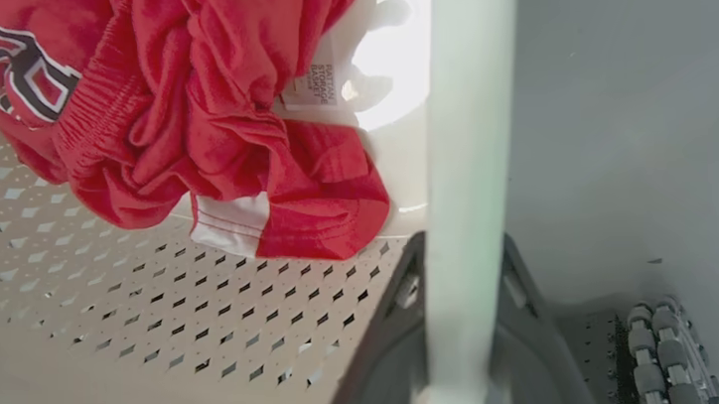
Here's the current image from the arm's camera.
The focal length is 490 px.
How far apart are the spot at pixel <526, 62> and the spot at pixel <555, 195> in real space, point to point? 137 millimetres.
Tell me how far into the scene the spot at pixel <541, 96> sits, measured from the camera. 438 millimetres.
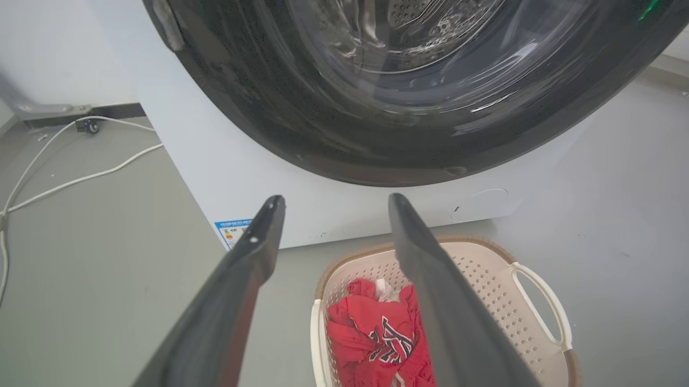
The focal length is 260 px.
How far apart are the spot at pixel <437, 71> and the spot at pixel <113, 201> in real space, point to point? 791 millimetres.
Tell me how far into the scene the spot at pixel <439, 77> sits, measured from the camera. 321 millimetres.
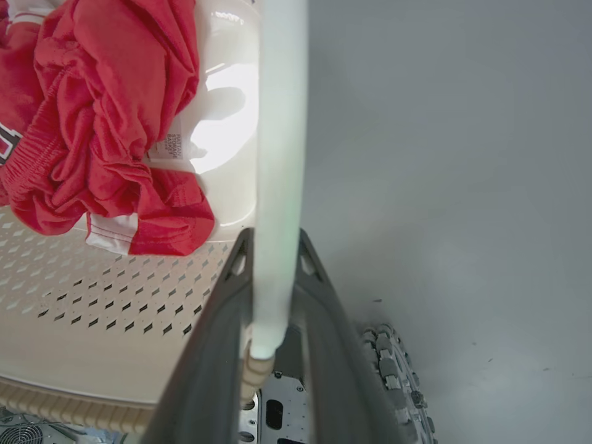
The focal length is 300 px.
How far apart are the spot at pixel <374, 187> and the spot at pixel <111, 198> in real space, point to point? 352 millimetres.
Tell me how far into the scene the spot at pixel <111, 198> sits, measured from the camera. 198 millimetres.
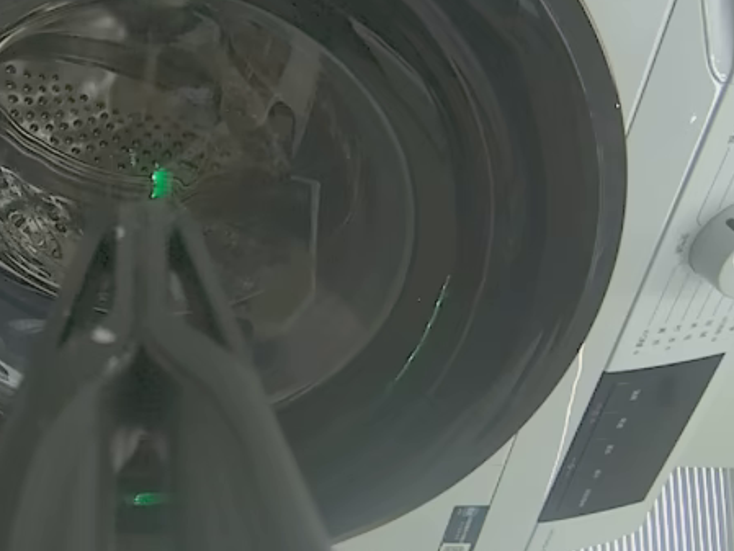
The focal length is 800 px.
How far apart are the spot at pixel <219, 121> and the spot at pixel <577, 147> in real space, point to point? 183 millimetres.
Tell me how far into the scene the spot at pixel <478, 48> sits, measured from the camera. 367 millimetres.
